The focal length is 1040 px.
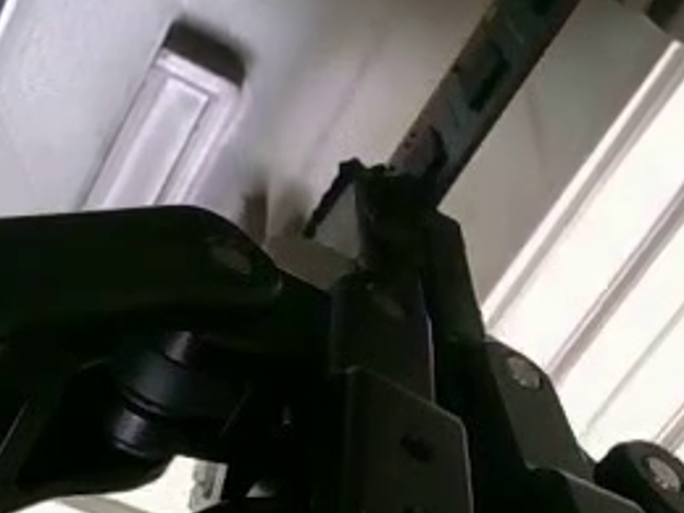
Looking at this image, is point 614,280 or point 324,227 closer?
point 324,227

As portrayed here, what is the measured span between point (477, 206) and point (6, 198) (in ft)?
0.327

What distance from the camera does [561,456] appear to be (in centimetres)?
11.0

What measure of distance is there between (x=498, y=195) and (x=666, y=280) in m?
0.051

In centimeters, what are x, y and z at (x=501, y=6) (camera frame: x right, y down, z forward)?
(2.4, -3.8, 16.0)

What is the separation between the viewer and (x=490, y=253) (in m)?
0.232

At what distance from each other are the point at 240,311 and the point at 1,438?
2.6cm

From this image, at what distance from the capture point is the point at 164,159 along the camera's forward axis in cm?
20.8

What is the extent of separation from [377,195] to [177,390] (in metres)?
0.060

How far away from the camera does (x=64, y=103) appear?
20.9 cm

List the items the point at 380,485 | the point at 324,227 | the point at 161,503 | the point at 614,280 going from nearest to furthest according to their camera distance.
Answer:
the point at 380,485 → the point at 324,227 → the point at 614,280 → the point at 161,503

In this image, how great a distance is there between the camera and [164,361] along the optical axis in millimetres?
102

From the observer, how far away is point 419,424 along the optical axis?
0.095m

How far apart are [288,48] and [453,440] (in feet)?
0.416

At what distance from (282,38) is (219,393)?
0.115 m

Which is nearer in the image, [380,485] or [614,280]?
[380,485]

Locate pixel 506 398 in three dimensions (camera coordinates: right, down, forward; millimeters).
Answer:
(18, 16, 116)

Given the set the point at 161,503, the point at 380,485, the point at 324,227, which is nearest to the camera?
the point at 380,485

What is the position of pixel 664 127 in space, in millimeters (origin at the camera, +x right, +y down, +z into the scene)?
(70, -28, 227)

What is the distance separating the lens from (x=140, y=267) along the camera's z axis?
0.328 ft

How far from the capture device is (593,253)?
0.792ft

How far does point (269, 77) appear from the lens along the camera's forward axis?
0.209 meters
